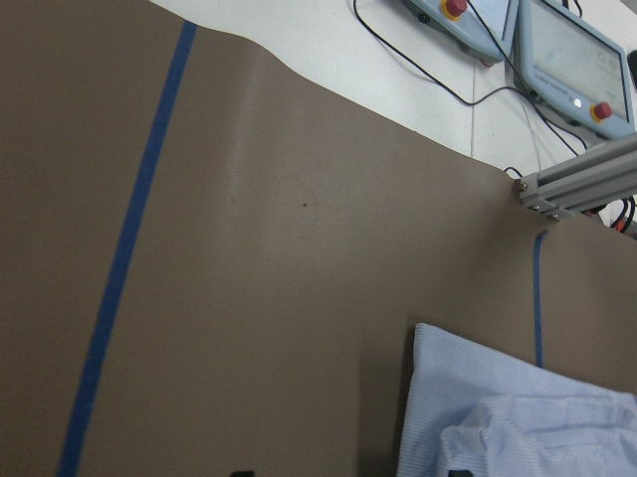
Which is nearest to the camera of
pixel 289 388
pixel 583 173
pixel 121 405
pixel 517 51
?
pixel 121 405

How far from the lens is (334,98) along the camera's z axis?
412 mm

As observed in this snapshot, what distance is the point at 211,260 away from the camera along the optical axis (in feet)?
1.053

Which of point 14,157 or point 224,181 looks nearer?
point 14,157

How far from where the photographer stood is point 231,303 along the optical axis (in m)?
0.321

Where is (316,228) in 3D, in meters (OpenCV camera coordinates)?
(-0.002, -0.011, 0.370)

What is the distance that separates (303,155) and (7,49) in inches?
8.31

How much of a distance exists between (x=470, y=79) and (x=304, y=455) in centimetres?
58.6

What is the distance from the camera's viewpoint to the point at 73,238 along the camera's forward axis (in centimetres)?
28.2

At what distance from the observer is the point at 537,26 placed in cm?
76.2

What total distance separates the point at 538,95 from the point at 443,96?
0.203 metres

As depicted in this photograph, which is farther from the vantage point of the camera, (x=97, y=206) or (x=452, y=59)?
(x=452, y=59)

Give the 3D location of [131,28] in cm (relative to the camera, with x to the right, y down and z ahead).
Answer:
(-13.5, -15.4, 33.4)

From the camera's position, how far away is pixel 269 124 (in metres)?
0.372

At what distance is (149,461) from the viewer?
0.272m

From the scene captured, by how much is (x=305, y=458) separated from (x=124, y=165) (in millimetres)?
234

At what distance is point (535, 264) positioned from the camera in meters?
0.494

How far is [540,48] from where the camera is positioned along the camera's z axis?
2.458 feet

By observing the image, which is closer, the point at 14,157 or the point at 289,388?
the point at 14,157

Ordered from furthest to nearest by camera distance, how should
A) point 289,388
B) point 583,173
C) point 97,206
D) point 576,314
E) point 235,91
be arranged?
point 576,314 > point 583,173 > point 235,91 > point 289,388 > point 97,206

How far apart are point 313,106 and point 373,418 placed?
26.0 cm

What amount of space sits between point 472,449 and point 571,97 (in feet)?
2.070

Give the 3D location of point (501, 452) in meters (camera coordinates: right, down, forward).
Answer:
(0.159, 0.185, 0.403)
